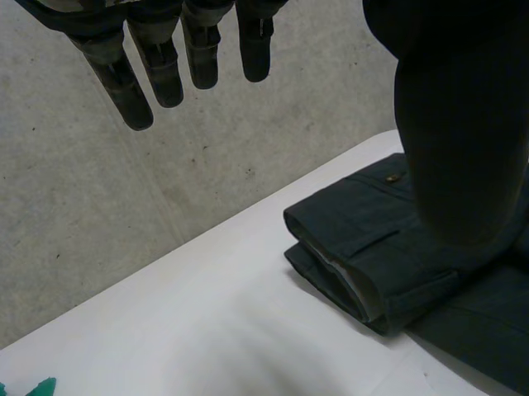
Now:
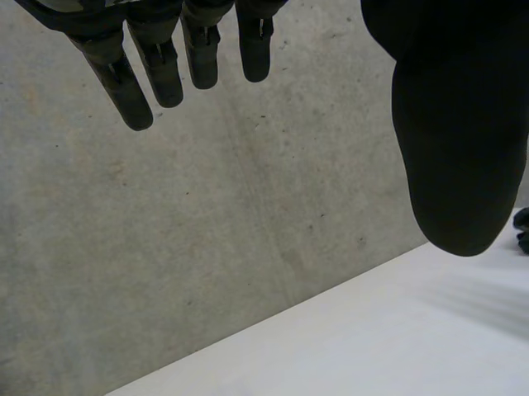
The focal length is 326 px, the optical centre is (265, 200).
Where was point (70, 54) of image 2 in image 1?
out of view
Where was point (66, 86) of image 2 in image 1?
out of view
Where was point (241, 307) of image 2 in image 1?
[123, 252]
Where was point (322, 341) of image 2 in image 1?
[202, 269]
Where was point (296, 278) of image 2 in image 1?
[183, 215]
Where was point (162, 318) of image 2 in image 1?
[24, 276]
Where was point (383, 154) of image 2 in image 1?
[266, 80]
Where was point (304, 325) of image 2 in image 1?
[188, 259]
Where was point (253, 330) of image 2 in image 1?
[138, 274]
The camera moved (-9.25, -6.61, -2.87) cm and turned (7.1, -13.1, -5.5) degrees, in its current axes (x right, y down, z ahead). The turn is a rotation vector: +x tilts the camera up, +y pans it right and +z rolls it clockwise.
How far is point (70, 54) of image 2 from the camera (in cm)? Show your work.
Same point in image 1: out of view, so can't triangulate
Depth ≈ 62.6 cm
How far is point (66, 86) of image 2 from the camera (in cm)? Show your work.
Same point in image 1: out of view, so can't triangulate
Depth ≈ 62.2 cm
